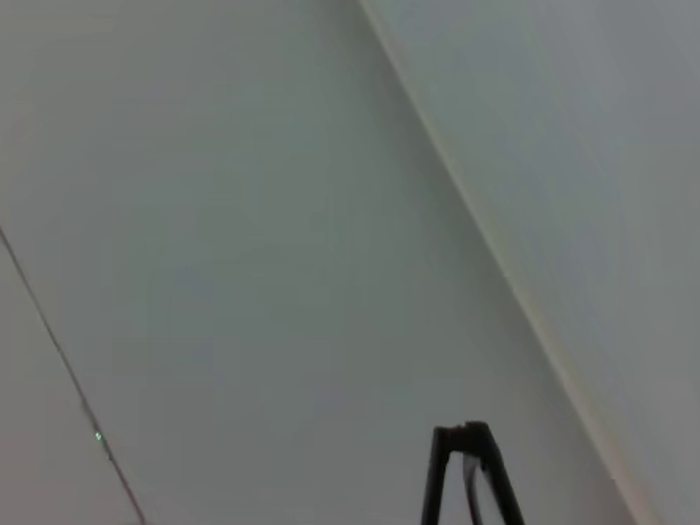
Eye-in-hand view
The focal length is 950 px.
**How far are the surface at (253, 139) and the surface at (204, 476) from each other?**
28.6 cm.

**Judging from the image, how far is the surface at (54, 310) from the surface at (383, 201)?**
29.7 cm.

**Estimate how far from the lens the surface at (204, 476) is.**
76.4 cm.

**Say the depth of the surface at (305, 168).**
83.5 cm.

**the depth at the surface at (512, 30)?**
75.0 cm.

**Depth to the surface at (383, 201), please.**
85.4 cm.

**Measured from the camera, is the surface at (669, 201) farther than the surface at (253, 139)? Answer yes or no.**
No.

